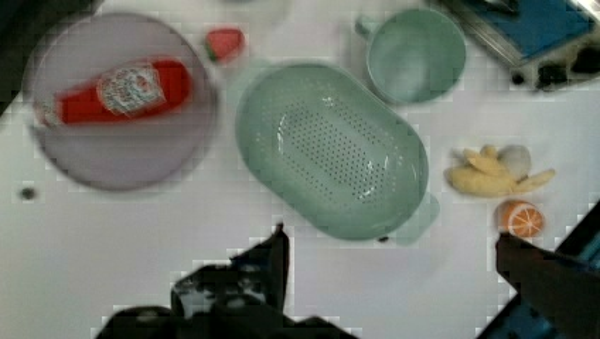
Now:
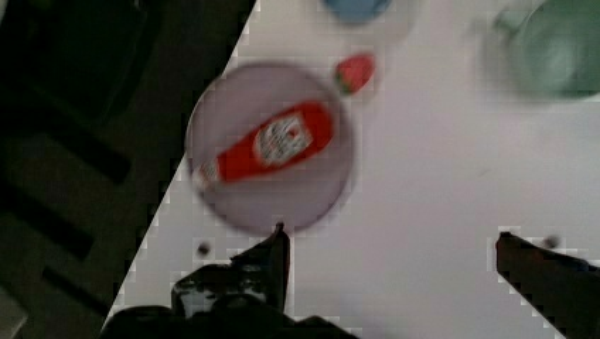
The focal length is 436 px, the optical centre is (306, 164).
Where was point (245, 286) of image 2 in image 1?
on the gripper
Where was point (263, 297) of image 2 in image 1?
on the gripper
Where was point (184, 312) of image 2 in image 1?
on the gripper
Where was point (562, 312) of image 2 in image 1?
on the gripper
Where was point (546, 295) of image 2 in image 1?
on the gripper
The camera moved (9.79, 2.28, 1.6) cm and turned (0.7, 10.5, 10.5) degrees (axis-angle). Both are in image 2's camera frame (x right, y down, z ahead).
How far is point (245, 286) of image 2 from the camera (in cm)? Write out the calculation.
Match in image 1: it moves with the camera, so can't triangulate
Estimated depth ~ 11.1 cm
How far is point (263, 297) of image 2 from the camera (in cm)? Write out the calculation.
Match in image 1: it moves with the camera, so can't triangulate
Estimated depth ~ 10.8 cm
